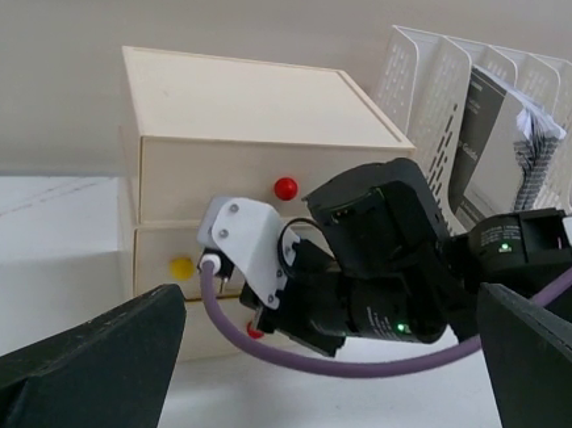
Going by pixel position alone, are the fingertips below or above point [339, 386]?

Above.

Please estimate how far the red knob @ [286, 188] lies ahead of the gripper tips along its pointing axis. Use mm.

209 mm.

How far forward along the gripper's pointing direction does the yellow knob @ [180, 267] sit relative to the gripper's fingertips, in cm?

16.9 cm.

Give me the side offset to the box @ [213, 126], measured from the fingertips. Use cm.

Left by 9.3 cm.

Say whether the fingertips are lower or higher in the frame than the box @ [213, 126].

Lower.

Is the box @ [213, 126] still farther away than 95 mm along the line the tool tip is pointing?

Yes.

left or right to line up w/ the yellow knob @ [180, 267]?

Left.

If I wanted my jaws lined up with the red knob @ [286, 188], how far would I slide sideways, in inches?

Left by 1.7 in.

